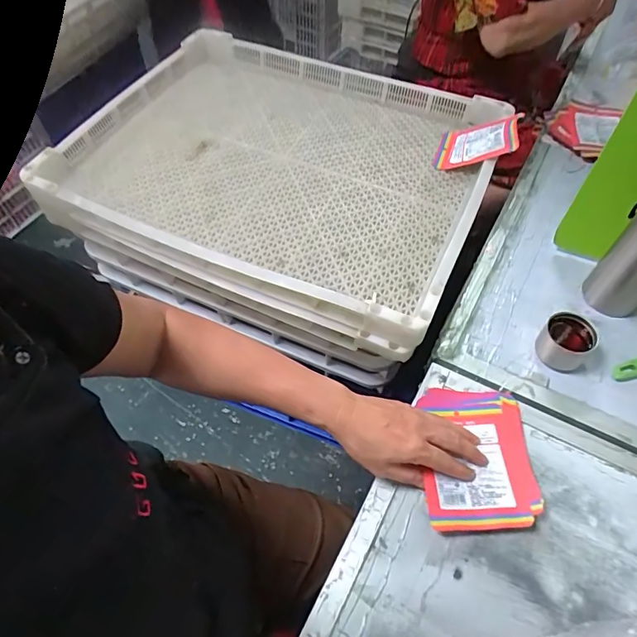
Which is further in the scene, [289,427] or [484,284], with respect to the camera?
[289,427]

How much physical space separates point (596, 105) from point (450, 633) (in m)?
0.865

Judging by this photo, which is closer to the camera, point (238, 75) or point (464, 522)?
point (464, 522)

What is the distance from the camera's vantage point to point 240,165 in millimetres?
768

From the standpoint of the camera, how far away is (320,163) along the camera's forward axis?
0.774 m

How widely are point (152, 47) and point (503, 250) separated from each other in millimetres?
1317

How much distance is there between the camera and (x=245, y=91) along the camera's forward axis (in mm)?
912

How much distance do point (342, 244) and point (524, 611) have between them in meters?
0.489

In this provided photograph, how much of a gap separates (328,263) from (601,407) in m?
0.397

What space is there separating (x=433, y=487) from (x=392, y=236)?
14.36 inches

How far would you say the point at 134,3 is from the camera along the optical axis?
1381mm

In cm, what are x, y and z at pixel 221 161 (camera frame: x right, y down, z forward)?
(-16.4, -26.4, 77.7)

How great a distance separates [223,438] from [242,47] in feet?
2.944

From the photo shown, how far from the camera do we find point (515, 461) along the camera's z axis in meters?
0.520

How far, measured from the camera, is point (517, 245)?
0.716m

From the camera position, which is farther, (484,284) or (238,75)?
(238,75)

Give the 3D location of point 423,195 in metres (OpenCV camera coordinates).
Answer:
(0.167, -0.196, 0.737)

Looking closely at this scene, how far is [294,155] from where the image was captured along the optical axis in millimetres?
784

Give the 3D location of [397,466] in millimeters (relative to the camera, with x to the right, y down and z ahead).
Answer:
(84, 157, 489)

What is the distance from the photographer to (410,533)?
0.495 meters

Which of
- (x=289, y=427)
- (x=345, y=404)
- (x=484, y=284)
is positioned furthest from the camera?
(x=289, y=427)

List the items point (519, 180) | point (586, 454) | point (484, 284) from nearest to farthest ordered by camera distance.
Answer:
point (586, 454) < point (484, 284) < point (519, 180)

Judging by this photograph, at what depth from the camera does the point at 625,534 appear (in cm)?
49.1
